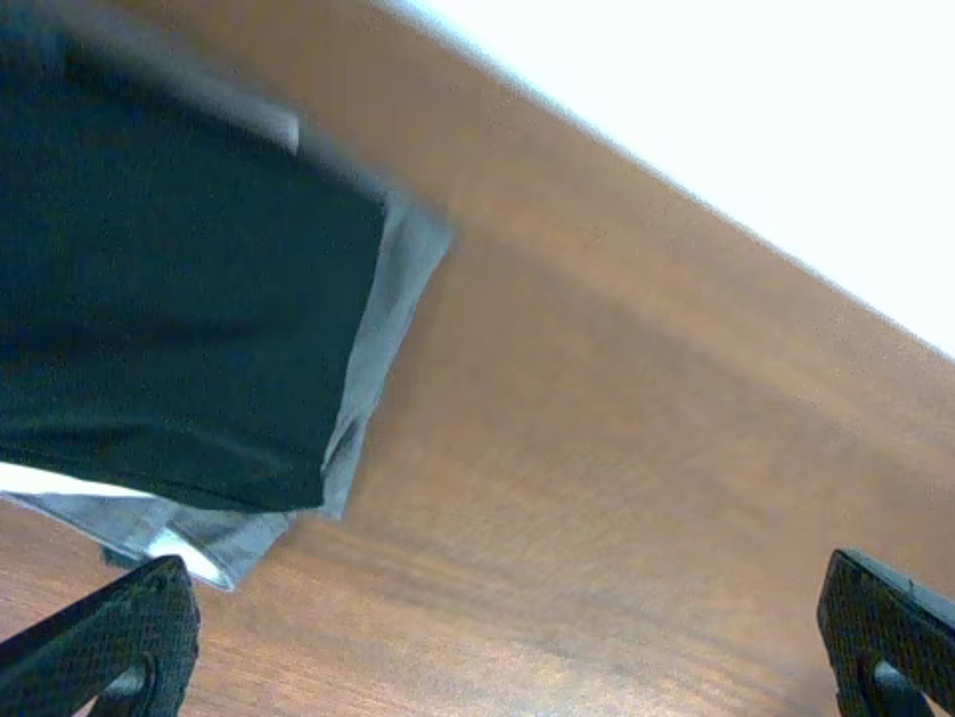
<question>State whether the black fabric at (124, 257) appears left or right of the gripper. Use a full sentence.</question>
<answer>The black fabric at (124, 257) is positioned to the gripper's left.</answer>
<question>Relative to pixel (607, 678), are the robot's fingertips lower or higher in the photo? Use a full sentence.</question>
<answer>The robot's fingertips are higher in the photo.</answer>
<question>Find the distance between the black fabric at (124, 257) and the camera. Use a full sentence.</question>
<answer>By my estimate, the black fabric at (124, 257) is 309 mm from the camera.</answer>
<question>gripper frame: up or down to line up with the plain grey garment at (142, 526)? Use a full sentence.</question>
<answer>To aim directly at the plain grey garment at (142, 526), the end effector must shift, in its own frame, down.</answer>
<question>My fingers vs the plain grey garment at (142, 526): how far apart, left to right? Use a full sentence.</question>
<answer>With respect to the gripper tips, the lateral displacement of the plain grey garment at (142, 526) is 198 mm left.</answer>
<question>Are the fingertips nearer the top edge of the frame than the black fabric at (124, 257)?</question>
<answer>No.</answer>
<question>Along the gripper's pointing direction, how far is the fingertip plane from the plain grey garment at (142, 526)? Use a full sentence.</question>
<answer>The axial distance from the jaws to the plain grey garment at (142, 526) is 198 mm.</answer>
